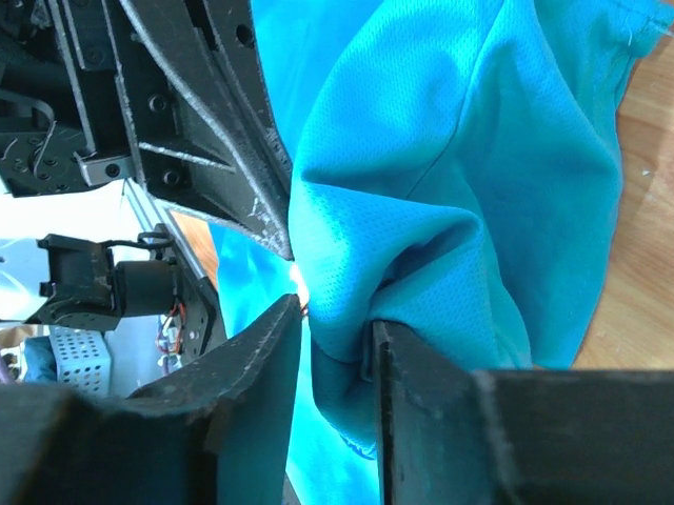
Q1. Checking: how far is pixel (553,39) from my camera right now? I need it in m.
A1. 0.164 meters

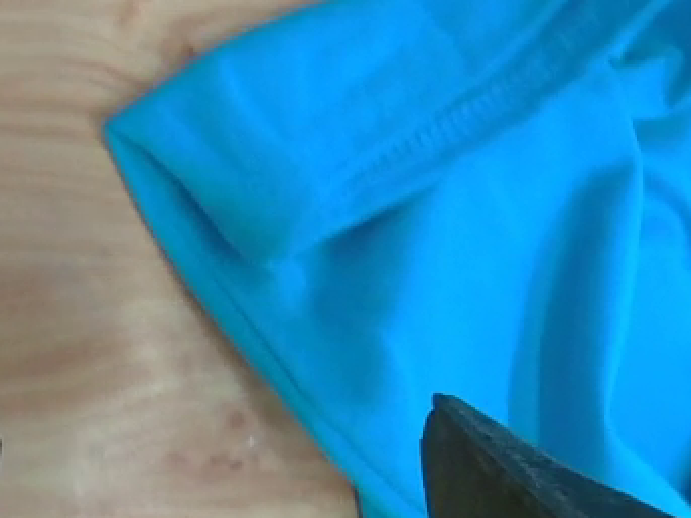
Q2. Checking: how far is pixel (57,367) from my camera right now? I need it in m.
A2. 0.192 meters

